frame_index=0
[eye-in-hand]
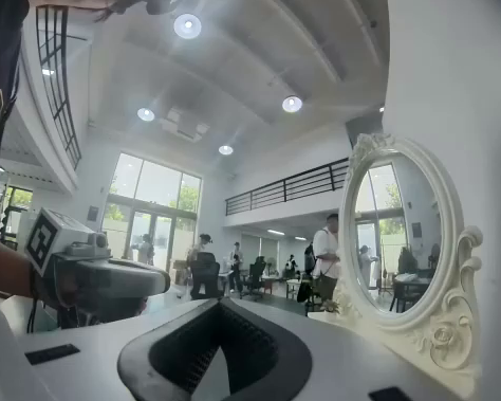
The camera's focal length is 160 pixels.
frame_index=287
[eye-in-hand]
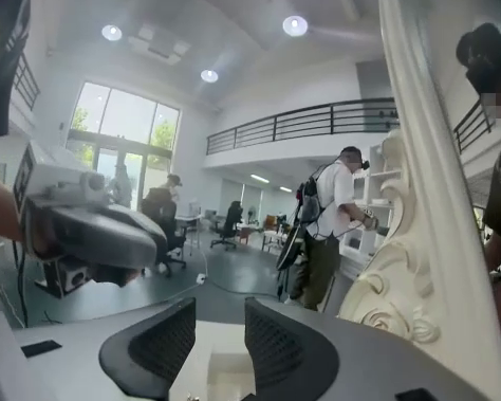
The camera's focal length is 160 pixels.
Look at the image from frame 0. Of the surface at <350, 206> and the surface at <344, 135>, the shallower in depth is the surface at <350, 206>.
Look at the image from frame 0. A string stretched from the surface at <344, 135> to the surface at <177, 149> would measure five hundred fifty-three centimetres.
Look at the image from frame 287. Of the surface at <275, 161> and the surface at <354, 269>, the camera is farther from the surface at <275, 161>.
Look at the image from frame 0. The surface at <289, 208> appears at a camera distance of four hundred seventy-seven centimetres.
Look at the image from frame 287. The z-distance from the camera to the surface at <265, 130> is four hundred thirty-two centimetres.
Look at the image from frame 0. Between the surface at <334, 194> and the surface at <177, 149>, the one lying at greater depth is the surface at <177, 149>.
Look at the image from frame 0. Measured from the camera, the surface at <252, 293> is three hundred ninety-one centimetres away.
